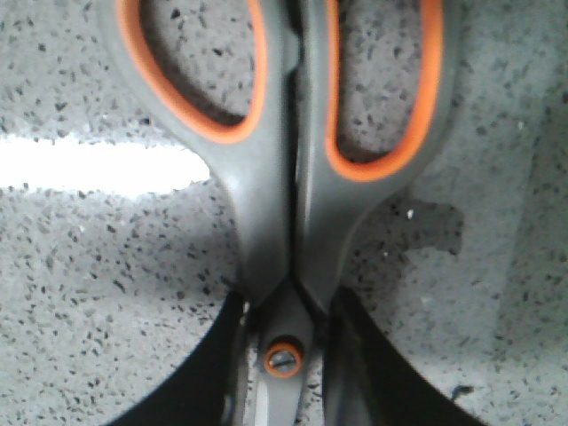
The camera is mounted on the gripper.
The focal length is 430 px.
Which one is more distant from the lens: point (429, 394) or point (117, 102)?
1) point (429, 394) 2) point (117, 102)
2) point (117, 102)
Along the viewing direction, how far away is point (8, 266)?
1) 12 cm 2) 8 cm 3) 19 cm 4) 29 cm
1) 12 cm
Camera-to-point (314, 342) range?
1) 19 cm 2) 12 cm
2) 12 cm
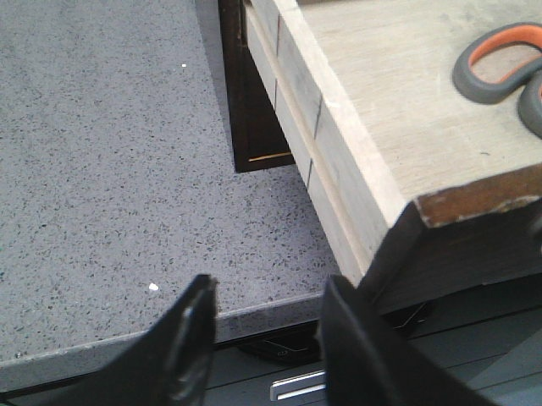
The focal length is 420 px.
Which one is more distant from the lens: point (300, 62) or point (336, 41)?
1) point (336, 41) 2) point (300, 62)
1) point (336, 41)
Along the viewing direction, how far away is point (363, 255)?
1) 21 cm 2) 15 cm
2) 15 cm
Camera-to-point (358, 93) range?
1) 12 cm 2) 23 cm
2) 23 cm
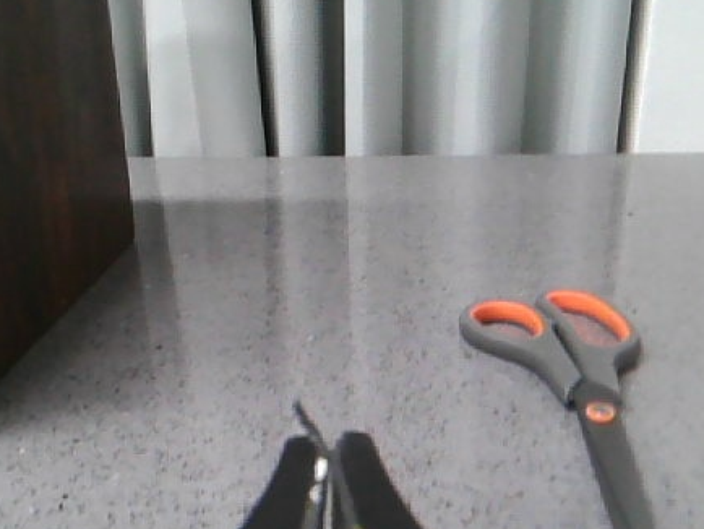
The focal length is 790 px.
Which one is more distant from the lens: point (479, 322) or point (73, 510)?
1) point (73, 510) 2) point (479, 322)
2) point (479, 322)
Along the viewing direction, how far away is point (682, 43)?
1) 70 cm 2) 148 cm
1) 70 cm
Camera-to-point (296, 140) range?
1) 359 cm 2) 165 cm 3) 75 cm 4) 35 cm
3) 75 cm
